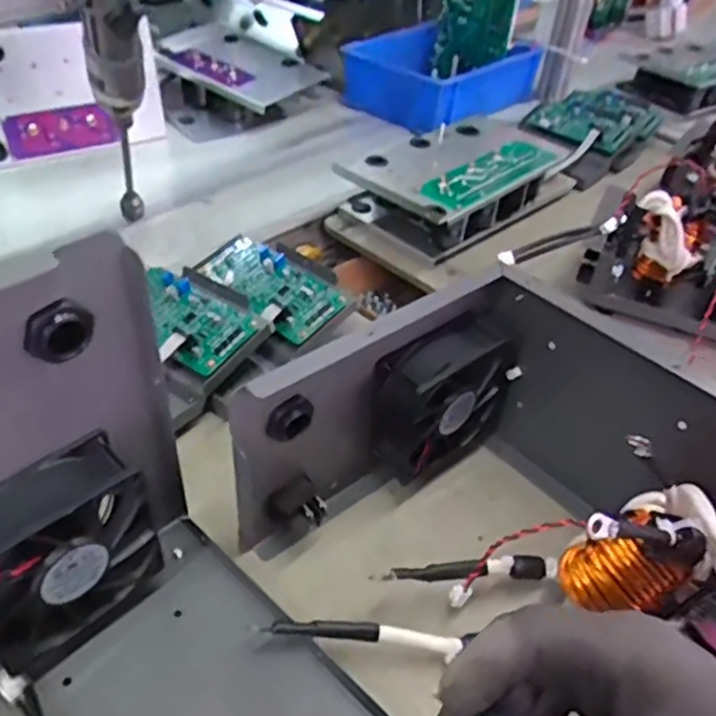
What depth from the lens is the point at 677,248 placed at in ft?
2.000

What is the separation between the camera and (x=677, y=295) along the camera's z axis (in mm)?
690

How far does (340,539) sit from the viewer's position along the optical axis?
0.438 metres

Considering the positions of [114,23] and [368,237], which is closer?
[114,23]

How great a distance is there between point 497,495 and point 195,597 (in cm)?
22.1

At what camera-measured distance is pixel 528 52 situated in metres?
1.036

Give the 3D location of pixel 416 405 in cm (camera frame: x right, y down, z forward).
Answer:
(3.6, 2.9, 40.0)

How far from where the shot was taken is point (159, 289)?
1.845 ft

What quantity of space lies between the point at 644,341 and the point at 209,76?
0.682m

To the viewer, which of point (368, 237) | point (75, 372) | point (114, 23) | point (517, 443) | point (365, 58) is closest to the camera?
point (75, 372)

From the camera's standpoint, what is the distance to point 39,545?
0.309 m

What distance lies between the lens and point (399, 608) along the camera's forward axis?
413 millimetres

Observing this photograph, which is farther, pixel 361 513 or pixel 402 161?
pixel 402 161

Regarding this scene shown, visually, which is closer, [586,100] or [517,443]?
[517,443]

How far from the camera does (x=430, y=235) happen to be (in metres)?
0.728

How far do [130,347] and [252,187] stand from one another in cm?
52.5

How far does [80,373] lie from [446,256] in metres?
0.469

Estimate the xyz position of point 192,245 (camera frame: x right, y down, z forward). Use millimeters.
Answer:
(-176, -119, 701)

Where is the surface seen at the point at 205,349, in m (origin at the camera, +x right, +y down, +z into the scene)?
(-0.119, -0.006, 0.514)

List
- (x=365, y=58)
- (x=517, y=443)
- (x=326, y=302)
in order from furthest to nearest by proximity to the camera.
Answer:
(x=365, y=58)
(x=326, y=302)
(x=517, y=443)

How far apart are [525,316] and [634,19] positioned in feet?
4.593

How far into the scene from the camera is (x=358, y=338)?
376 mm

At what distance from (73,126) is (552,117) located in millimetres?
650
